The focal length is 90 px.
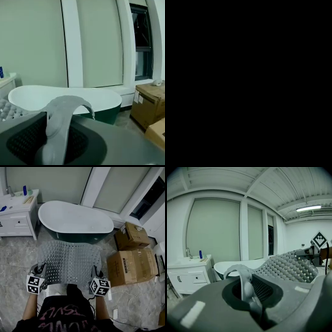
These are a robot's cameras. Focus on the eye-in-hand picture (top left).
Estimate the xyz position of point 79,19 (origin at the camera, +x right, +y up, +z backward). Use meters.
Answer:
(0.003, 0.891, -1.162)

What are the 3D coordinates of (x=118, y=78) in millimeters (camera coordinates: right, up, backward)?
(583, 51, -1563)

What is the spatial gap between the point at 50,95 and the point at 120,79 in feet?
3.694

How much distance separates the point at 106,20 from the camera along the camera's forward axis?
1.259 m

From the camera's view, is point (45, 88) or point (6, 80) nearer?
point (6, 80)

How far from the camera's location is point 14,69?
114.1cm

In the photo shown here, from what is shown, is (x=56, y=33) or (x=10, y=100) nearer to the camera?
(x=10, y=100)

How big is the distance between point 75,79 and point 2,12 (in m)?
1.572

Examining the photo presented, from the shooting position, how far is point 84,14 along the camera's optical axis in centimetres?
115.8

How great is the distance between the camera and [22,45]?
1083mm

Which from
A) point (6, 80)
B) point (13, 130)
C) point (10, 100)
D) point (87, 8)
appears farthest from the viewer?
point (87, 8)

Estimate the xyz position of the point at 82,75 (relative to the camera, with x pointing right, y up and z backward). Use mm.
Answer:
(2, 99, -1285)

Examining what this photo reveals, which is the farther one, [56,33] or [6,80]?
[56,33]

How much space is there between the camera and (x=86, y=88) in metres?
1.268

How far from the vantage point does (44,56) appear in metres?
1.222

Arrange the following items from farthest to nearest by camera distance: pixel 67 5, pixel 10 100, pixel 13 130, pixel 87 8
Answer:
pixel 87 8 → pixel 67 5 → pixel 10 100 → pixel 13 130

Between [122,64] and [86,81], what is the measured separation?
668 mm

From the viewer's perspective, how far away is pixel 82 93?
1.258 metres

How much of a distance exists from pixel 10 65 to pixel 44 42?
66.6 cm

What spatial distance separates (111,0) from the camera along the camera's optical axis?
1185mm

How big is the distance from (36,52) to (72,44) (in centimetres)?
54.5

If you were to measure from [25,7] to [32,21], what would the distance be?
275mm

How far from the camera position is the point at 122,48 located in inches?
56.44
